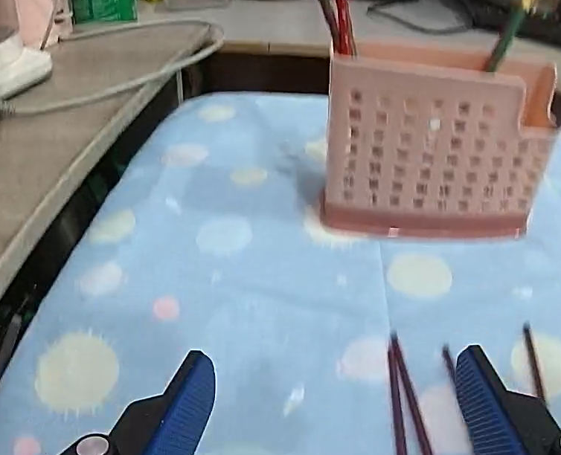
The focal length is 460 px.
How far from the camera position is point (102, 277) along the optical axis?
339 millimetres

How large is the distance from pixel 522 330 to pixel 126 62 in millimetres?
509

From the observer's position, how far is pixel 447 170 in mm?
327

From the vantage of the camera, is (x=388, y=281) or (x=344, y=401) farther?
(x=388, y=281)

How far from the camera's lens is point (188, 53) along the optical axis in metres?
0.55

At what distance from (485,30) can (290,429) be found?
81.1cm

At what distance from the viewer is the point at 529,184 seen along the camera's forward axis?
0.34 meters

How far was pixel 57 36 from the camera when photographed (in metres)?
0.60

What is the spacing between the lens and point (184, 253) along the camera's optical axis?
359mm

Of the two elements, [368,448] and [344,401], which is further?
[344,401]

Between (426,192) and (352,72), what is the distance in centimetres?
11.4

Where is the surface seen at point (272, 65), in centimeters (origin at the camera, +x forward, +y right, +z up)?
(67.5, -1.6, 24.8)

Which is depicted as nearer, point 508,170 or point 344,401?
point 344,401

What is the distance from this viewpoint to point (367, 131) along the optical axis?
318mm

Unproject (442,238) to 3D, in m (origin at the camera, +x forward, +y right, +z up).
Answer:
(0.366, 0.135, -0.009)

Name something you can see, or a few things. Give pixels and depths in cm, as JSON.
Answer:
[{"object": "pink perforated plastic utensil holder", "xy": [436, 157], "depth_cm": 32.1}, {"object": "light-blue fleece cloth", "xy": [257, 287], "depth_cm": 33.2}]

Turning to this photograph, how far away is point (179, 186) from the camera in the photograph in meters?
0.42

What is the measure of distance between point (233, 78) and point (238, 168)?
318 millimetres
